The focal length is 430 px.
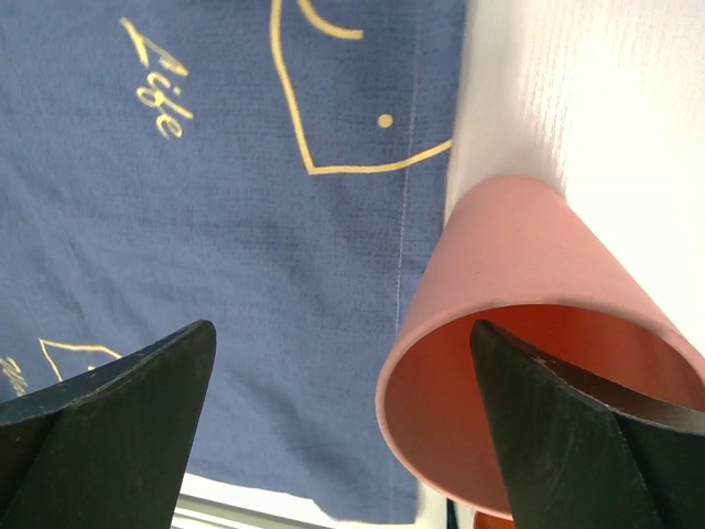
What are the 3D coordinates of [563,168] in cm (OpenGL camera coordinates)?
(10.0, 4.7, -20.3)

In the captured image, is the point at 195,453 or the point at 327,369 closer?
the point at 327,369

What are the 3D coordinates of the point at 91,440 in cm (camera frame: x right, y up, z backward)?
(-4.8, -3.2, -7.8)

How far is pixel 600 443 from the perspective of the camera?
7.5 cm

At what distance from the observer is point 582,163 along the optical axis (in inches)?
7.86

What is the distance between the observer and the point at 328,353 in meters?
0.294

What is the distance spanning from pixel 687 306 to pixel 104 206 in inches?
13.61

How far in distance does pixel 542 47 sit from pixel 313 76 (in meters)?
0.103

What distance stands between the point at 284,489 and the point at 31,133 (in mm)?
343

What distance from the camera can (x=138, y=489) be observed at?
0.314ft

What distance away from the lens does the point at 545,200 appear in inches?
6.94

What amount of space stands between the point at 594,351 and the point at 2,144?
1.156 ft

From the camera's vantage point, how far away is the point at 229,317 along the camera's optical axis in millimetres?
301

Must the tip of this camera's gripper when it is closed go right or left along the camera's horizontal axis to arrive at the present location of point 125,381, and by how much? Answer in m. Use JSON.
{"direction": "left", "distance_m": 0.045}

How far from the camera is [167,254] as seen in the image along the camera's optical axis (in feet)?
0.935

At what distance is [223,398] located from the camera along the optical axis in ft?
1.138

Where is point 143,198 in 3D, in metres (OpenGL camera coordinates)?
(-0.131, 0.043, -0.269)

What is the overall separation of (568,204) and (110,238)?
0.282 meters

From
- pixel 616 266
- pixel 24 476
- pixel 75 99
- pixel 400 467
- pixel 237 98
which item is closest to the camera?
pixel 24 476

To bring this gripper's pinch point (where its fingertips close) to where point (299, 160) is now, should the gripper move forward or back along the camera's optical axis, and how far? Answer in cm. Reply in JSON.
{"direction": "forward", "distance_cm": 8.2}

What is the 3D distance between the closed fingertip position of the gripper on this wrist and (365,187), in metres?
0.103

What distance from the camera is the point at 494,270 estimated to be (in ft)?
0.375

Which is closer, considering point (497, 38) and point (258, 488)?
point (497, 38)

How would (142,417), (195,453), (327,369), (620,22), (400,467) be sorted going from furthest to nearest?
(195,453) → (400,467) → (327,369) → (620,22) → (142,417)

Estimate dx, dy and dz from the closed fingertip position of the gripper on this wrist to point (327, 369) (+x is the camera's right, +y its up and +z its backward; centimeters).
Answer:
(-1.4, -5.1, -15.3)

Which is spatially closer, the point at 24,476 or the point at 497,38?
the point at 24,476

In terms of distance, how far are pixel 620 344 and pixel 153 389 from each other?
149 millimetres
